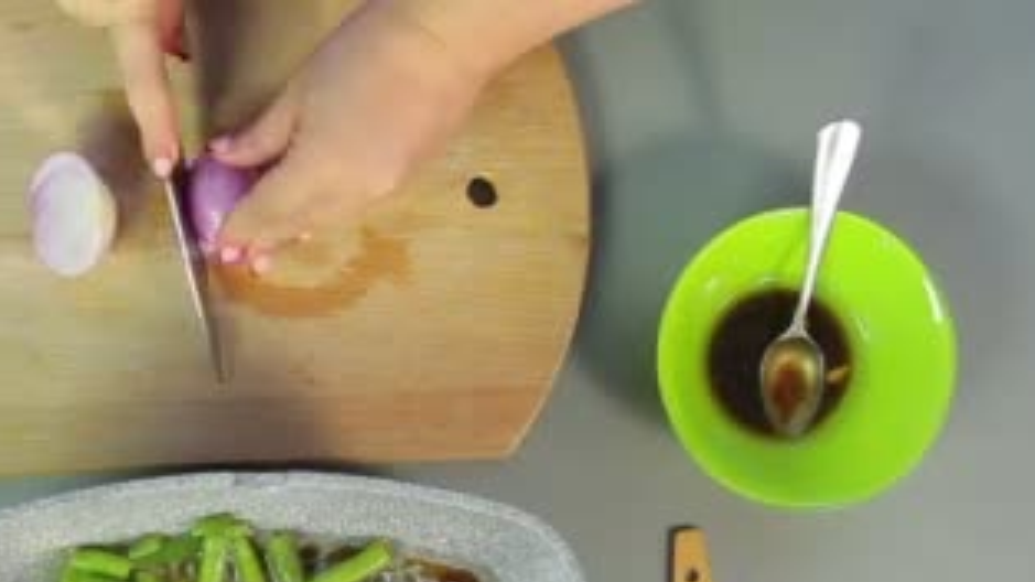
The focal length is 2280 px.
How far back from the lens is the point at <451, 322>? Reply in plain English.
The camera sees the point at <451, 322> at a depth of 989mm.

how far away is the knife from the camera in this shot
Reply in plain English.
From the lens, the knife is about 978mm away.

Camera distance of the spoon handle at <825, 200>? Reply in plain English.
Measured from the camera, the spoon handle at <825, 200> is 942mm away.

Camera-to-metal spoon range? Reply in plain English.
Measured from the camera, the metal spoon is 964mm away.

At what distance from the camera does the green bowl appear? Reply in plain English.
The green bowl is at a depth of 968mm.

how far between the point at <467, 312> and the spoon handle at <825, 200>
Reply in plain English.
Between the point at <467, 312> and the spoon handle at <825, 200>, the distance is 155mm.

